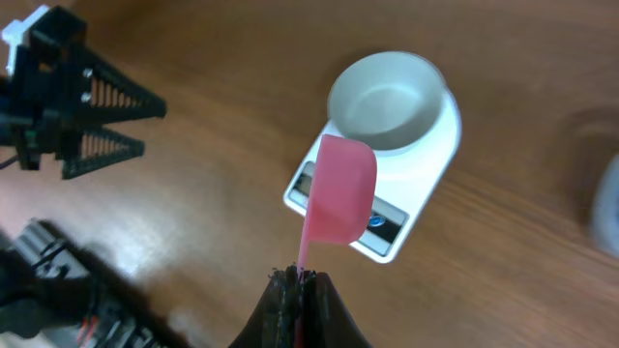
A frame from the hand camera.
| the surface at <469, 208> camera range (mm) | 354 |
| depth reading for the surface at <62, 53> (mm) | 240 |
| depth of the surface at <46, 237> (mm) | 494 |
